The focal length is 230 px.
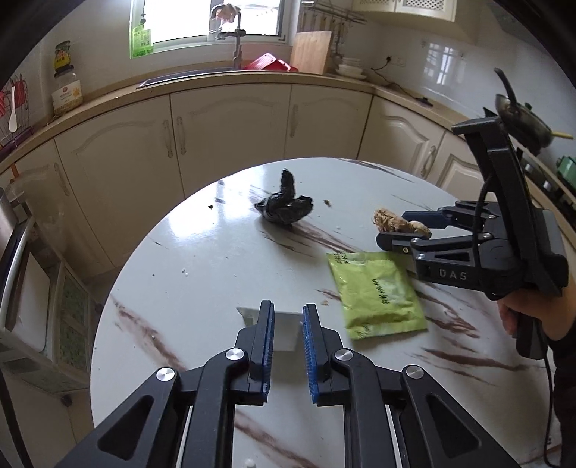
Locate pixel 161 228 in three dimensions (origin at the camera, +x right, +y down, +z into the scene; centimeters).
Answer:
(-13.5, -0.8, 22.9)

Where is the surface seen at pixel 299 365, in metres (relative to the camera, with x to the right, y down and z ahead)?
(0.007, 0.089, 0.144)

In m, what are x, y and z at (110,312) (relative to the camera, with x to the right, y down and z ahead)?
(-0.151, 0.062, 0.152)

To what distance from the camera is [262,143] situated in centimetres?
86.7

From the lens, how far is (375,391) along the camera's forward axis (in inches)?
2.21

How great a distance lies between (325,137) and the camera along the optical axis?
3.219 ft

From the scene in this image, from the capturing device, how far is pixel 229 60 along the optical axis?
997 millimetres

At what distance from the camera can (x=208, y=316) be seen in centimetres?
16.5

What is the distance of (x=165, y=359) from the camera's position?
13.5 centimetres

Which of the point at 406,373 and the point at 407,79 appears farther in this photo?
the point at 407,79

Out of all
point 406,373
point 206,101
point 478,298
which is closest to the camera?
point 406,373

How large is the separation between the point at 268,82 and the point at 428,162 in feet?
2.23

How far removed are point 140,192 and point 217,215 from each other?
68.5cm

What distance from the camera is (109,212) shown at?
70.4 centimetres

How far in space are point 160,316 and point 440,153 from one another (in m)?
0.98

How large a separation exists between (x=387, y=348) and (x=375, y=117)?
109.1 centimetres

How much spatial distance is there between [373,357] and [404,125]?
3.269 feet

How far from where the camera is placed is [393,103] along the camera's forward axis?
2.808ft

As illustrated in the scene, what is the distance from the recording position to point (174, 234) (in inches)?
8.84

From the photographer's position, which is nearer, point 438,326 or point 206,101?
point 438,326

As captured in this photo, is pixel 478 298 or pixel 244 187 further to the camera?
pixel 244 187

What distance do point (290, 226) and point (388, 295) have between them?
119 millimetres

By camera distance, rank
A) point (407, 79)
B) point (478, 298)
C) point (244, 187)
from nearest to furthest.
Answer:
point (478, 298)
point (244, 187)
point (407, 79)
